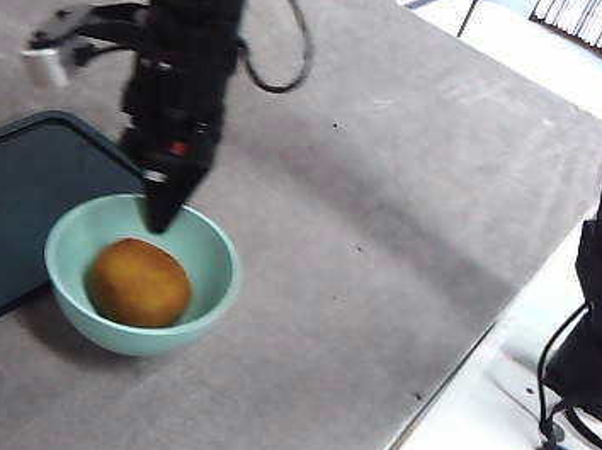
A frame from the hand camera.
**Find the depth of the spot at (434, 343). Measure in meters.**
0.630 meters, roughly.

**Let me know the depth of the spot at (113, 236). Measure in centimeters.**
54.6 centimeters from the camera.

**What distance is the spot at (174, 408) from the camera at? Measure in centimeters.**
Maybe 50.1 centimeters.

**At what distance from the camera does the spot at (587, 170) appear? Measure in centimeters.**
The camera is 94.0 centimeters from the spot at (587, 170).

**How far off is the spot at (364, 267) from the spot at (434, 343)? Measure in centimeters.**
Around 9.3 centimeters.

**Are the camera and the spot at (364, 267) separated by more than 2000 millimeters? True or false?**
False.

